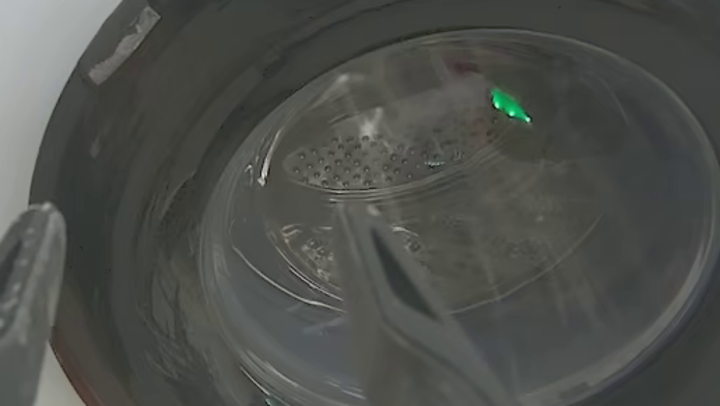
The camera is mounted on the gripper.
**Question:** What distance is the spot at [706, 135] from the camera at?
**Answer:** roughly 41 centimeters

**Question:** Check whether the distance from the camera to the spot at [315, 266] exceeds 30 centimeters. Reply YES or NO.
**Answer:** YES

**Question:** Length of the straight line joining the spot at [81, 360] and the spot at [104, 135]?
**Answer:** roughly 17 centimeters

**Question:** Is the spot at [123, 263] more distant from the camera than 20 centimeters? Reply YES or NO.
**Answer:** YES

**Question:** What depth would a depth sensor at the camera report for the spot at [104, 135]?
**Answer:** roughly 34 centimeters

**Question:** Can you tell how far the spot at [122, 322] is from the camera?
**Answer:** roughly 41 centimeters

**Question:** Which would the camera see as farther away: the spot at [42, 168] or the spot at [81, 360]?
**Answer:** the spot at [81, 360]

